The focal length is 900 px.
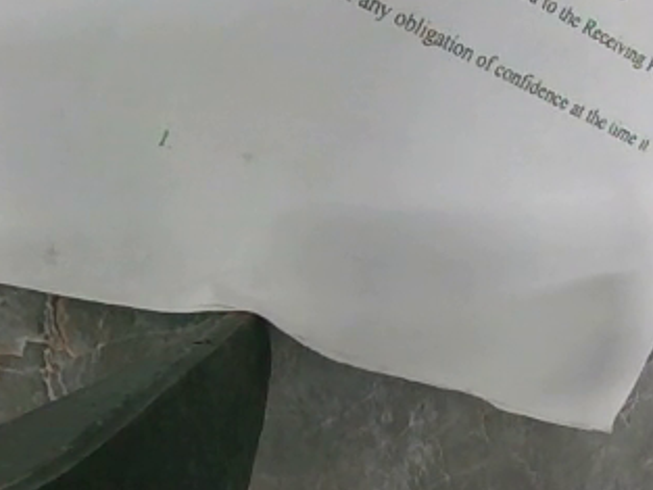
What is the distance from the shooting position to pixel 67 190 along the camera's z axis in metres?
0.139

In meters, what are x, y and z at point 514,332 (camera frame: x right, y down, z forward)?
(0.038, 0.018, 0.178)

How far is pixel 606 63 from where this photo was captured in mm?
158

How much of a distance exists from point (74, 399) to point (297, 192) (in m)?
0.056

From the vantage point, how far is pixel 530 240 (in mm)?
170

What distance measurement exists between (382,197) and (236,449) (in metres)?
0.048

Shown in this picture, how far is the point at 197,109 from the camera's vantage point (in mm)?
139

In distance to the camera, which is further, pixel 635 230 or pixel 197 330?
pixel 635 230

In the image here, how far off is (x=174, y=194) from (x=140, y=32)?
0.084 feet

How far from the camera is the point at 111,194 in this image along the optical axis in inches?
5.56

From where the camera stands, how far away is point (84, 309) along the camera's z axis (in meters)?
0.148

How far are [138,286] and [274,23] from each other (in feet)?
0.152

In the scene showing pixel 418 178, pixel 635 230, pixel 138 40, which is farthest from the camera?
pixel 635 230

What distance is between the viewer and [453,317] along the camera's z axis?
17.1cm

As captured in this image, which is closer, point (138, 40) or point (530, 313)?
point (138, 40)

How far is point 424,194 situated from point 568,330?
0.160 ft

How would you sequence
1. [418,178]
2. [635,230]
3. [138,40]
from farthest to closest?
[635,230] → [418,178] → [138,40]

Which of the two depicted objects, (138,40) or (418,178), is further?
(418,178)

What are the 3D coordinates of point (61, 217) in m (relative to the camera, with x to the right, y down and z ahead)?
(-0.038, -0.004, 0.140)

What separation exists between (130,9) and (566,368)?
113 millimetres

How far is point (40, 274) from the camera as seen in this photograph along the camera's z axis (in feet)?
0.469

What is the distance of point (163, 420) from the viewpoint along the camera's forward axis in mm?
108

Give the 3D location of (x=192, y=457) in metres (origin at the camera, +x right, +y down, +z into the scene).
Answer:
(-0.016, 0.026, 0.117)
